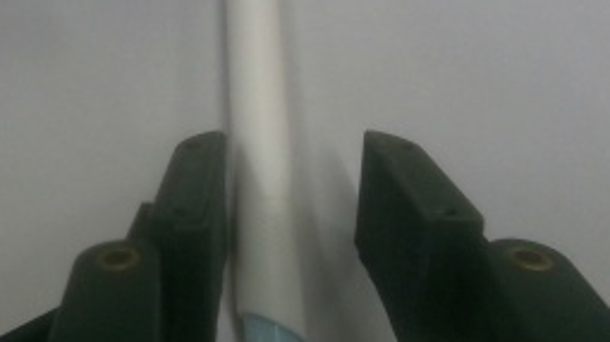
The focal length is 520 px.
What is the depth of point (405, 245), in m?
0.074
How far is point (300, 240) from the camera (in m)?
0.110
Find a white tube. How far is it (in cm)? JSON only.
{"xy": [269, 278], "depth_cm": 10.4}
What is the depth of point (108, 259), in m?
0.067
